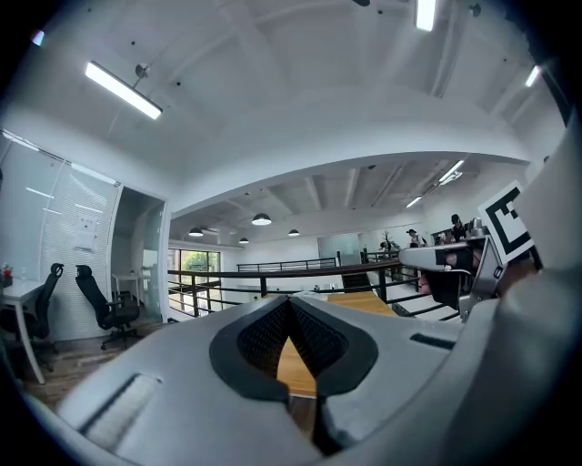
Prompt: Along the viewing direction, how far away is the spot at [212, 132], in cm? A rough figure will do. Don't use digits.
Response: two hundred twenty-two centimetres

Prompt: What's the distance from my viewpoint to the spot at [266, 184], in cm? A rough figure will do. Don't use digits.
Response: one hundred eighty-three centimetres

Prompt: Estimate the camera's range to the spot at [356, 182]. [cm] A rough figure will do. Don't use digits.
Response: four hundred fifty-seven centimetres

